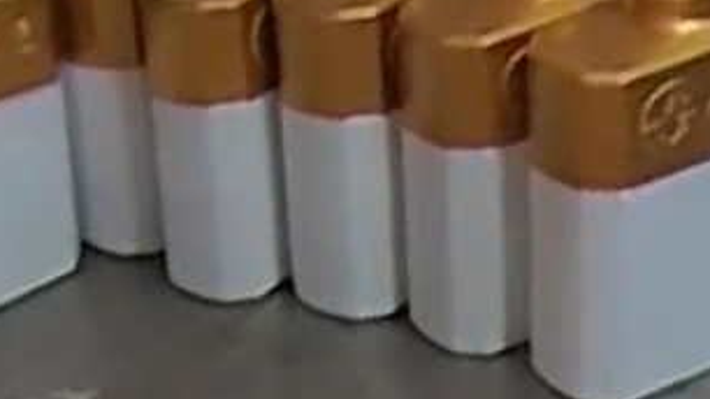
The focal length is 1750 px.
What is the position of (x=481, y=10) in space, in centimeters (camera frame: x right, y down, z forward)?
(4.6, -6.8, 63.1)

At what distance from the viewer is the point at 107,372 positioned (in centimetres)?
68.0

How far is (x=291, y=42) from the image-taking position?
25.83 inches

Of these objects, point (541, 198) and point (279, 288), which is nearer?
point (541, 198)

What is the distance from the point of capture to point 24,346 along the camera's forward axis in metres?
0.69

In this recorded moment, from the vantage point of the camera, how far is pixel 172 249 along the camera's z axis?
0.71 meters

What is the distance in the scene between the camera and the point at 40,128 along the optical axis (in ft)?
2.23

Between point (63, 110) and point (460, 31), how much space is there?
0.533ft

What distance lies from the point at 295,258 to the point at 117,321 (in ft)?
0.27

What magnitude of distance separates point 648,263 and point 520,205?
0.163ft

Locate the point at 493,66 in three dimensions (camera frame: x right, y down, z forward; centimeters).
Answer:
(5.0, -4.8, 63.4)

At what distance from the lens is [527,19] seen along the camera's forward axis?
62.6 centimetres

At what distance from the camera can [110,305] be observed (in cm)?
72.5

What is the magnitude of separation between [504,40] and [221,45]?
10.8 centimetres

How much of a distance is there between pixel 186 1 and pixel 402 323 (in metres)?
0.15

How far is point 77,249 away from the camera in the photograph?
2.407ft

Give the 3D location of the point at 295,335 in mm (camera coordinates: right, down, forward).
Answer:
(-23, 53, 691)

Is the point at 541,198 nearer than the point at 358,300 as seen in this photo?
Yes

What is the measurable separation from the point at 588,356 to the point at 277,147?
14.5cm

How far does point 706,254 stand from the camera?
61.7 centimetres
